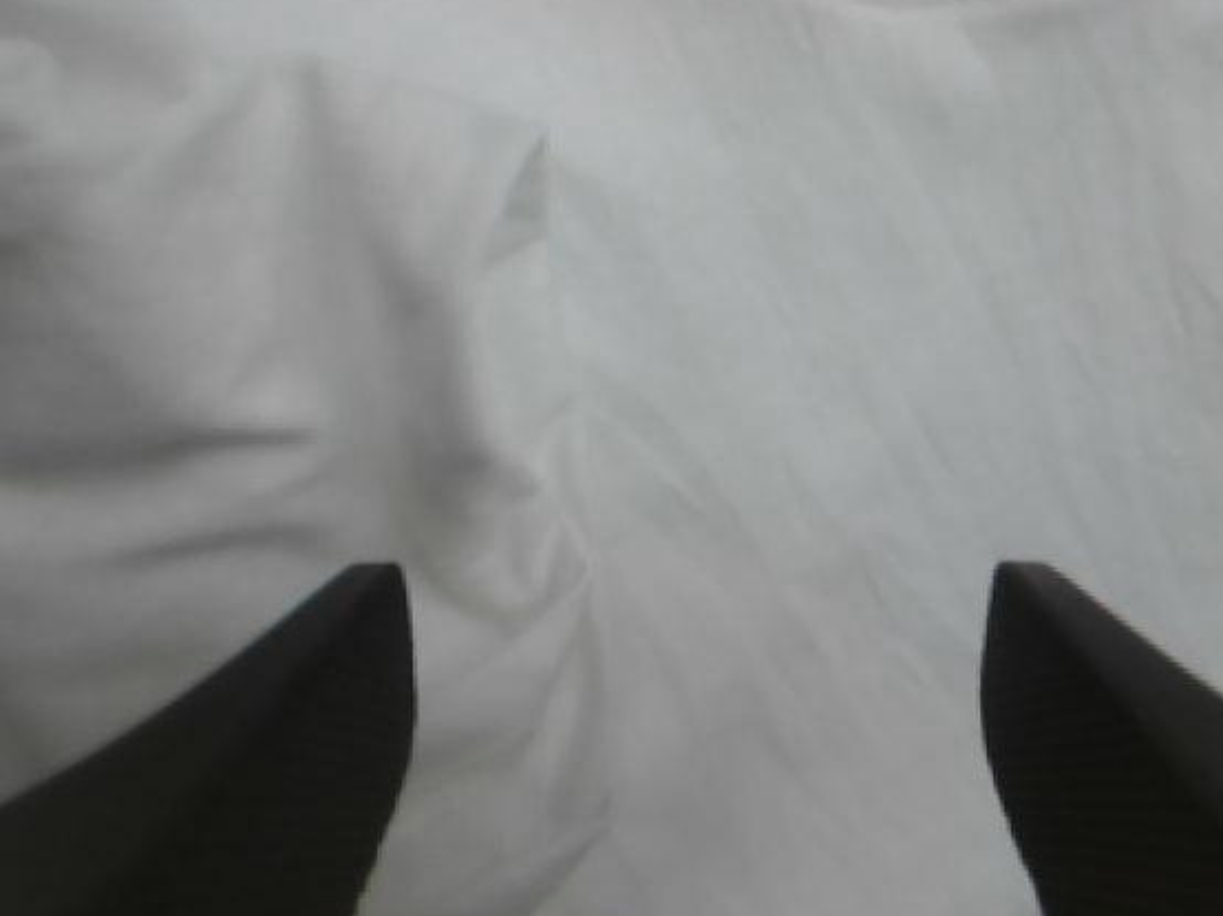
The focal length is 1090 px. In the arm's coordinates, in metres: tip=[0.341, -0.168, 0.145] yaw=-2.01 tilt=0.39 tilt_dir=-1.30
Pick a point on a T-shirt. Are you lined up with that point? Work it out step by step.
T-shirt: at (884, 274)
Going straight down, the gripper lands at: (596, 509)
Error right in the picture ≈ 0.052 m
Error up in the picture ≈ 0.037 m
Picture right, in the arm's axes = (cos(yaw), sin(yaw)) = (cos(-2.01), sin(-2.01)) = (-0.425, -0.905)
Picture up, in the arm's axes = (-sin(yaw), cos(yaw)) = (0.905, -0.425)
Move = error right × picture right + error up × picture up = 0.052 × (-0.425, -0.905) + 0.037 × (0.905, -0.425) = (0.011, -0.063) m
New position = tip + move = (0.341, -0.168) + (0.011, -0.063) = (0.352, -0.231) m
Distance to move = √(0.011² + (-0.063)²) = 0.064 m
Lined up (within 0.02 m)? 0.064 ≥ 0.02, so no
